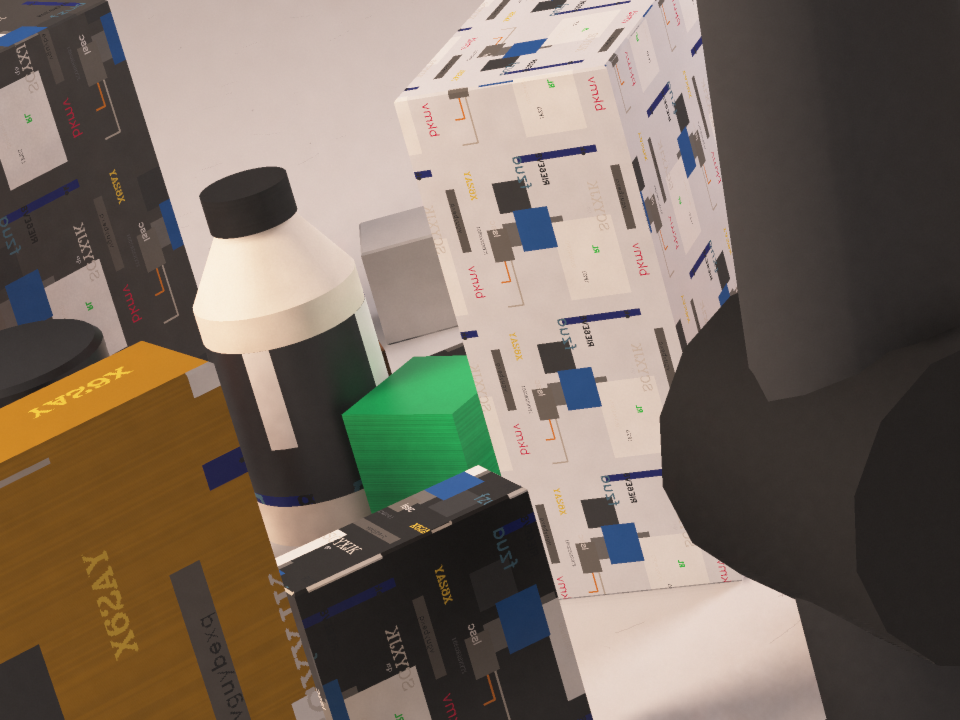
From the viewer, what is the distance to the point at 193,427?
2.878 feet

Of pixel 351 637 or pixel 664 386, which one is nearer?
pixel 351 637

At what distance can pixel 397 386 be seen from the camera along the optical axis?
122.7 centimetres

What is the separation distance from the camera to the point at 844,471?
0.834 m

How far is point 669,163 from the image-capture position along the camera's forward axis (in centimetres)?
110.6

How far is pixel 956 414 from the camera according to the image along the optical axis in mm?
838

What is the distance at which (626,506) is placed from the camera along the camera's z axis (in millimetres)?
1124

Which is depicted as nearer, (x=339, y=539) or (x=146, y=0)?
(x=339, y=539)

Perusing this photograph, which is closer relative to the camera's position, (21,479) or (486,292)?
(21,479)

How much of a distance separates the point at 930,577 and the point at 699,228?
0.298m

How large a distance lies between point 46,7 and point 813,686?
43.3 cm

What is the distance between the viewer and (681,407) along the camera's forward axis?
89.6 cm

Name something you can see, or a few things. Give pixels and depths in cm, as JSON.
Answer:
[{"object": "bottle", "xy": [287, 352], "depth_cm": 121.2}, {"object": "box", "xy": [579, 260], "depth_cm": 109.4}]

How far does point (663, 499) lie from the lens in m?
1.119

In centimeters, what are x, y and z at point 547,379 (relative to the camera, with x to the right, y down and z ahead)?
(2.0, 0.6, 111.4)

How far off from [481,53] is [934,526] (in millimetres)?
317

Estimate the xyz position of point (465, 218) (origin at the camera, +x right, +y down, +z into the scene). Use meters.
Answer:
(-0.004, -0.042, 1.099)

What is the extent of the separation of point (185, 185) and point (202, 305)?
44.9 centimetres
